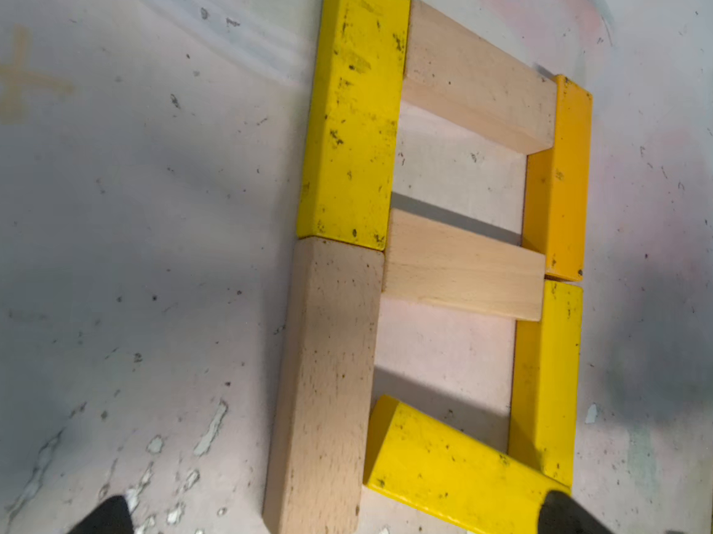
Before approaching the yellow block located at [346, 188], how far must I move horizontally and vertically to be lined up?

Shift it 0.4 cm right and 4.6 cm up.

